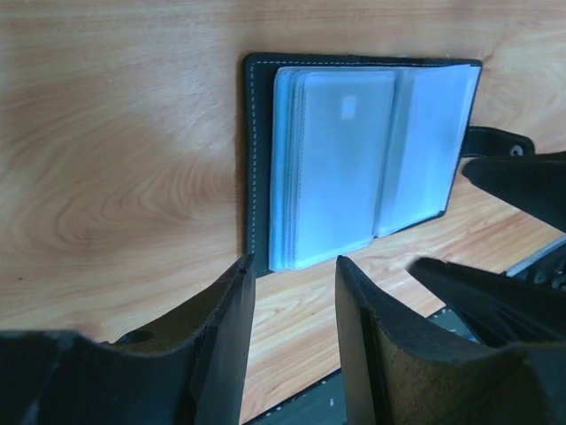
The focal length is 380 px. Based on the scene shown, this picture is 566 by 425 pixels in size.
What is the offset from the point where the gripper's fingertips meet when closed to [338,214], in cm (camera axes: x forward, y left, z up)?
(4.8, -2.4, 1.8)

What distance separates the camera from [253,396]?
0.237 metres

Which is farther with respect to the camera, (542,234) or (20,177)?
(542,234)

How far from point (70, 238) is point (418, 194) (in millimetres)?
186

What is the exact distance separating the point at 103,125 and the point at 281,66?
0.072 meters

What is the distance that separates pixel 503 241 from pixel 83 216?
0.348 m

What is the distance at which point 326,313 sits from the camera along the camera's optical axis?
244 millimetres

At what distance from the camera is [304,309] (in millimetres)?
231

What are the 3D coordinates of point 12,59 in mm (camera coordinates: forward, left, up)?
(115, 79, 45)

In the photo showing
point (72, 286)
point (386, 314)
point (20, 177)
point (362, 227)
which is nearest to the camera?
point (386, 314)

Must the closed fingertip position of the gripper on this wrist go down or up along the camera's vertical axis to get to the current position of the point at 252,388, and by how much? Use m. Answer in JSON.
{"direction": "down", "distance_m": 0.089}

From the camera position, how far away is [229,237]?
0.181 meters

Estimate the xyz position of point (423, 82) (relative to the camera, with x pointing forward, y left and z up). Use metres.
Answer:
(0.195, -0.073, 0.067)

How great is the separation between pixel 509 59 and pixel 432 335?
242mm

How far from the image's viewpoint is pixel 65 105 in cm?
12.6

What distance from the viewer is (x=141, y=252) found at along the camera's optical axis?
16.0 cm

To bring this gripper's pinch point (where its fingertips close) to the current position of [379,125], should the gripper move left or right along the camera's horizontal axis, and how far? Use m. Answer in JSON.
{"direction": "right", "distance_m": 0.044}

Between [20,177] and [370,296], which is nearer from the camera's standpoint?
[370,296]

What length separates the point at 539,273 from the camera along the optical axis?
0.411 metres

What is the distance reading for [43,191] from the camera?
0.133 metres

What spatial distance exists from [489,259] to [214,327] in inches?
13.27

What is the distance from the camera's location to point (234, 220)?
0.179 metres

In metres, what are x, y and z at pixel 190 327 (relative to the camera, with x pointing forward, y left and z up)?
(0.079, 0.019, -0.024)

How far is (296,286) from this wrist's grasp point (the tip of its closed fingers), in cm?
7.4

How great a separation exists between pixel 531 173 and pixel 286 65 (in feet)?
0.410

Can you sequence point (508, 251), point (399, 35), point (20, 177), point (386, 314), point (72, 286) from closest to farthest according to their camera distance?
1. point (386, 314)
2. point (20, 177)
3. point (72, 286)
4. point (399, 35)
5. point (508, 251)

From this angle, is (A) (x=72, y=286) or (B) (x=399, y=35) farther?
(B) (x=399, y=35)
